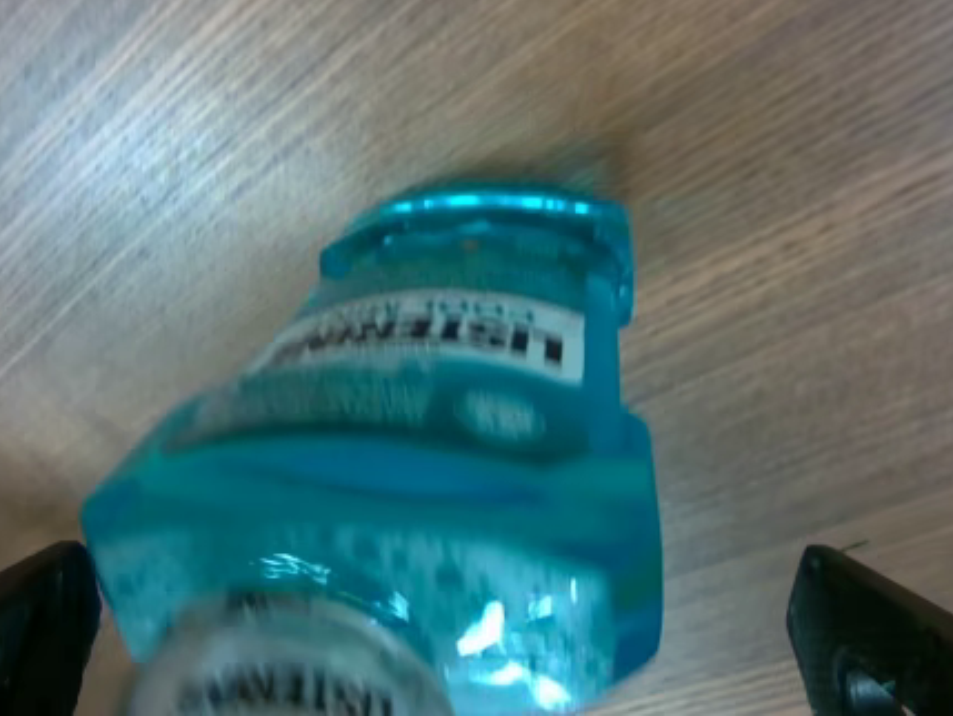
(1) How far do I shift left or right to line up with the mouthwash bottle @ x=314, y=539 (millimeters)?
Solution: left 15 millimeters
